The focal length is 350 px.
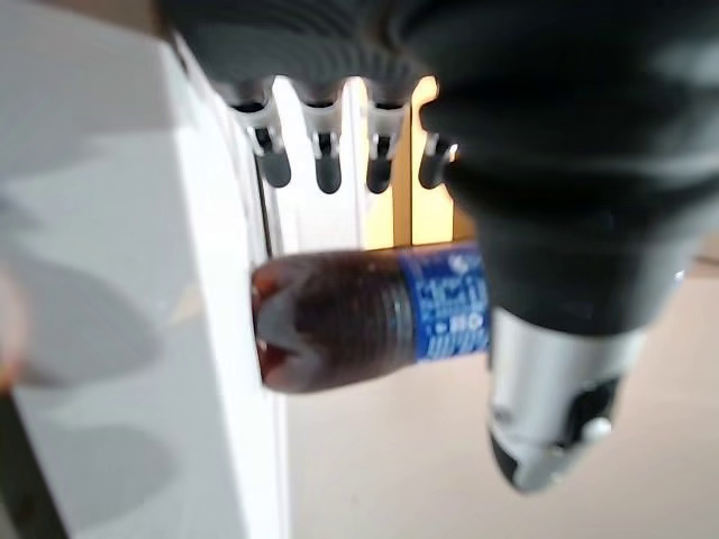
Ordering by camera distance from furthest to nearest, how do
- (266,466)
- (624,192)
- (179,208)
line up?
(266,466) → (179,208) → (624,192)

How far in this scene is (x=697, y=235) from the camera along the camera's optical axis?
0.053 m

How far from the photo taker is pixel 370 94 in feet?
0.389

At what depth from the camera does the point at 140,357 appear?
0.257 feet

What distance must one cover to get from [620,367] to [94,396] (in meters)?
0.111

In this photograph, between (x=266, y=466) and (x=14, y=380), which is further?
(x=266, y=466)

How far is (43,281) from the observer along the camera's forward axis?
6.8 cm

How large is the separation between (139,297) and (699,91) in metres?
0.098

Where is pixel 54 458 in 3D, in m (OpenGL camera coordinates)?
(-0.071, -0.038, -0.079)

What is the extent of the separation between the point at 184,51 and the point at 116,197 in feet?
0.119

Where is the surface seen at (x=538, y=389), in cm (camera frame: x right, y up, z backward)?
(3.6, -2.1, -7.5)

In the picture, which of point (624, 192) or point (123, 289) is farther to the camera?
point (123, 289)

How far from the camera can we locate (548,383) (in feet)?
0.240

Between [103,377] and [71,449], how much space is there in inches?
0.78

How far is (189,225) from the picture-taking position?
0.073 m

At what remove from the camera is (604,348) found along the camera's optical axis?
6.6cm

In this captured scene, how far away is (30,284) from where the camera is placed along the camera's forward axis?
68mm

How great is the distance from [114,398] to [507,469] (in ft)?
0.320

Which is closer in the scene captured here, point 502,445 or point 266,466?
point 502,445

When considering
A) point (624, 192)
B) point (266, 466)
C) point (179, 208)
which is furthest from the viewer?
point (266, 466)

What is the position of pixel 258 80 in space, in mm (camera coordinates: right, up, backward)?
(-26, 50, -85)

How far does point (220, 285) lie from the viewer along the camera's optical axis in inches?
3.71

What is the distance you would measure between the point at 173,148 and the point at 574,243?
7.4 cm
